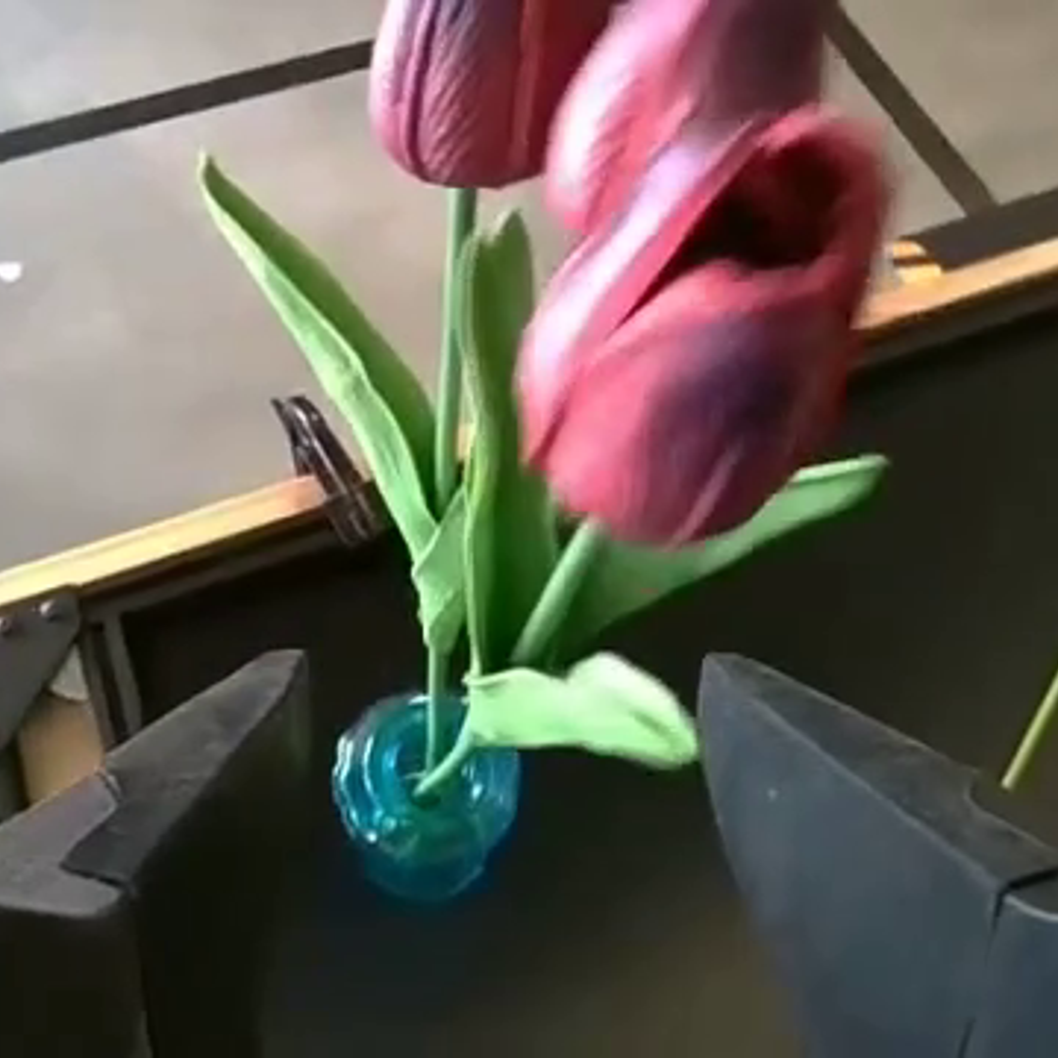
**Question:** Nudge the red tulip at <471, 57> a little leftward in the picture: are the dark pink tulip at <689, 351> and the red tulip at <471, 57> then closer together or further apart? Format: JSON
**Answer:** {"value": "further apart"}

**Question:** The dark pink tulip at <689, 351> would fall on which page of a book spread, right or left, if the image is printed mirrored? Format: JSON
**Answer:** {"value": "left"}

